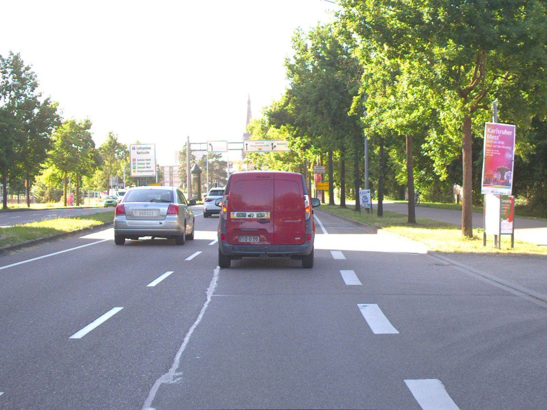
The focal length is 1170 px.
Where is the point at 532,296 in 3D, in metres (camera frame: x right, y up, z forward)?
(3.65, -1.27, 16.45)

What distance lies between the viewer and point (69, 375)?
937 centimetres

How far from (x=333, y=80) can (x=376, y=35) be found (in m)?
29.1

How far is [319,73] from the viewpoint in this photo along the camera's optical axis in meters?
67.5

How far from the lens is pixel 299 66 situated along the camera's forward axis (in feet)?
259

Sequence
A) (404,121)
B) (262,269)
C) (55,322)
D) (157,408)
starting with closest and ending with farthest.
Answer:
(157,408) → (55,322) → (262,269) → (404,121)

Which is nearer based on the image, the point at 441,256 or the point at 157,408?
the point at 157,408

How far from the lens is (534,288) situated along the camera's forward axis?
1742 cm

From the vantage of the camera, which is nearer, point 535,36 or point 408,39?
point 535,36

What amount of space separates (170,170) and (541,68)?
46.2 metres

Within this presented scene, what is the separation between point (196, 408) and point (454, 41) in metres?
19.8

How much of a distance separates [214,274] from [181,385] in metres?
10.7

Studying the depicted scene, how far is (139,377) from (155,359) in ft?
3.20

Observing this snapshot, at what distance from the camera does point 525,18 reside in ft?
92.3

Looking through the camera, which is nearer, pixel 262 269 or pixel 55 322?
pixel 55 322

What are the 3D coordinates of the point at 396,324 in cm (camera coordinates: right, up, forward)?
(136, -132, 1293)

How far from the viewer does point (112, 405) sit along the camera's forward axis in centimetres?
820

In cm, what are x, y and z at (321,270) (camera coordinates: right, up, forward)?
(85, -115, 2078)

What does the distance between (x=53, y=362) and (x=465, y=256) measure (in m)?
15.5

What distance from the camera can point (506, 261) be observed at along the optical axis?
908 inches

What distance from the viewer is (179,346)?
11114 millimetres

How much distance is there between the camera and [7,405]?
26.5 feet

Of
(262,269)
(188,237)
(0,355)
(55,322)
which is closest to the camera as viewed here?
(0,355)
